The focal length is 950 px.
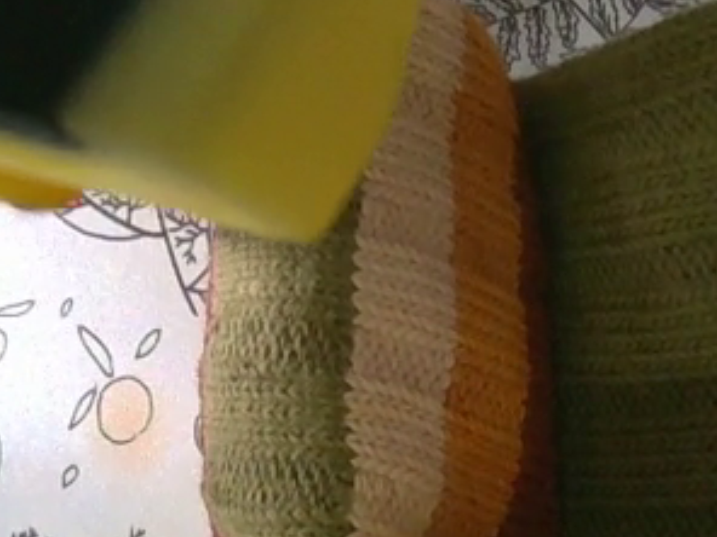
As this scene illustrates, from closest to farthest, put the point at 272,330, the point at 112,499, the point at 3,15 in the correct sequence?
the point at 3,15, the point at 272,330, the point at 112,499

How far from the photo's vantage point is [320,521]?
0.08 meters

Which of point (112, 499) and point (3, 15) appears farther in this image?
point (112, 499)

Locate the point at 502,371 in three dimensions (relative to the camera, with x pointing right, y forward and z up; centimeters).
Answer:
(1.4, 9.3, -1.0)

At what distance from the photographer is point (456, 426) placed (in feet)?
0.29

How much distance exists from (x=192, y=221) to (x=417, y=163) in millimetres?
52

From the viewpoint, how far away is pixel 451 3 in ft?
0.32

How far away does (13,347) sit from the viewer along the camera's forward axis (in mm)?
137

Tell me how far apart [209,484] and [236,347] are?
0.044 feet

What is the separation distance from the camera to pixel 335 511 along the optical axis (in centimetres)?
8.0

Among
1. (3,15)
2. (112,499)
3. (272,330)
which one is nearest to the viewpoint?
(3,15)

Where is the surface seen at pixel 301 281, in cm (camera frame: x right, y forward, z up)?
(-0.5, 8.4, -0.1)

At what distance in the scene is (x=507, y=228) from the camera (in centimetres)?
9.6

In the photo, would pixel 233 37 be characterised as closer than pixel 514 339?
Yes

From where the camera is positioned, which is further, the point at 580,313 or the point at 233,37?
the point at 580,313

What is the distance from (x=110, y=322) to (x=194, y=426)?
0.02 meters

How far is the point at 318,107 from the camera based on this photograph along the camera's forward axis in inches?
1.98

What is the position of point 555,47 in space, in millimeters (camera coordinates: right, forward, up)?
(25, 122, 29)

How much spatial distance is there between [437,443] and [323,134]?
4.2 cm

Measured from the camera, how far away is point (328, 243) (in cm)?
8.4

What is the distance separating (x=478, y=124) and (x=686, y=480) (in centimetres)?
4.1

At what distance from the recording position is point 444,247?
9.0 centimetres

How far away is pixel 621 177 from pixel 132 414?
0.235 feet
